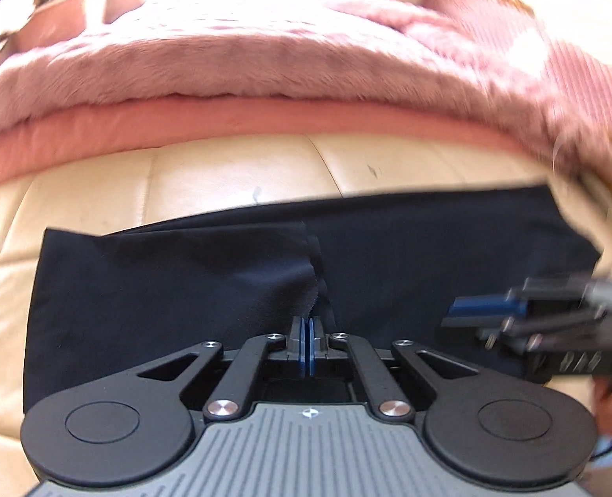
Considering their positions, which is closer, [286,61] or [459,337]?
[459,337]

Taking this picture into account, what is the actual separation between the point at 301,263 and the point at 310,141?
0.203 m

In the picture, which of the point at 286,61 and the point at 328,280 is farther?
the point at 286,61

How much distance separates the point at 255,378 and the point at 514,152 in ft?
2.350

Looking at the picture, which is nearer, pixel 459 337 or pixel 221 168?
pixel 459 337

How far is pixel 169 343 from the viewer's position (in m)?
0.177

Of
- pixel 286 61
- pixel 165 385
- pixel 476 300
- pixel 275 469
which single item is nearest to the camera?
pixel 275 469

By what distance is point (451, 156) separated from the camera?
414 mm

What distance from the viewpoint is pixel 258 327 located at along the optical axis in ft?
0.649

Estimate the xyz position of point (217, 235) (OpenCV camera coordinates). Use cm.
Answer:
(-6.9, -1.0, 22.0)

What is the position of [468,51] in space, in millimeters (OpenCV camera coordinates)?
(543, -667, 701)

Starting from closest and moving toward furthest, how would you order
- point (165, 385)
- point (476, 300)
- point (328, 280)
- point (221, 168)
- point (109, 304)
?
point (165, 385), point (109, 304), point (476, 300), point (328, 280), point (221, 168)

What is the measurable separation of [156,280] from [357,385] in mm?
163

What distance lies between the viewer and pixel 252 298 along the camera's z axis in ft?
0.681

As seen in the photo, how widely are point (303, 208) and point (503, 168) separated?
1.390 feet

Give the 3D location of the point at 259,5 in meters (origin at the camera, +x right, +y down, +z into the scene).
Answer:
(-0.212, -1.083, 0.951)

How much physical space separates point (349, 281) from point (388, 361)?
0.143m

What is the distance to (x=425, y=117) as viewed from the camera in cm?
46.7

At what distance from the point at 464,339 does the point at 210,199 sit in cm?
26.4

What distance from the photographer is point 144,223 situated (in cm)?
24.1

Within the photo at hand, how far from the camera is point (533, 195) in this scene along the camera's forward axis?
1.167ft

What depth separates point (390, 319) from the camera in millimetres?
218

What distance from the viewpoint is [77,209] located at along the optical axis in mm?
237
